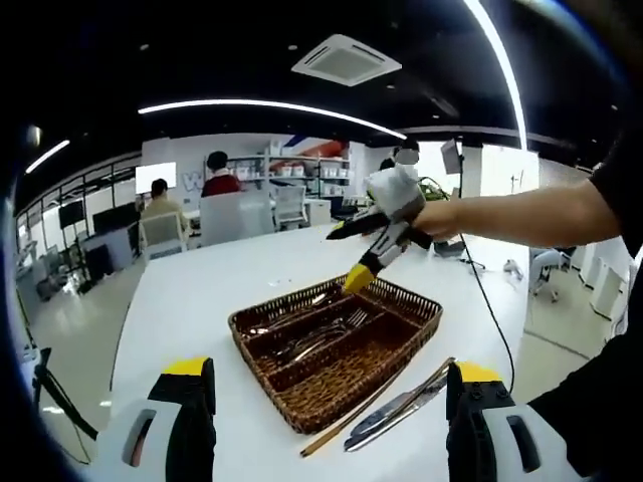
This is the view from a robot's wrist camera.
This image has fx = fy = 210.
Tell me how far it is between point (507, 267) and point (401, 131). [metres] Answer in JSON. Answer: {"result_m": 4.79}
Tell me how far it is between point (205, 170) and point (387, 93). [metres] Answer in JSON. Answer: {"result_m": 4.05}
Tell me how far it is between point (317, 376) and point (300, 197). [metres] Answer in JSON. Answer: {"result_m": 2.90}
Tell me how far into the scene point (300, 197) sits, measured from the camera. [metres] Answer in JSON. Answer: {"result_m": 2.94}
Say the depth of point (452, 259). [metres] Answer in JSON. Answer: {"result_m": 0.79}
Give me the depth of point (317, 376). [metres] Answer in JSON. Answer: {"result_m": 0.29}
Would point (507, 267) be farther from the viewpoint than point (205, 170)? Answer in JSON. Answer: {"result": false}
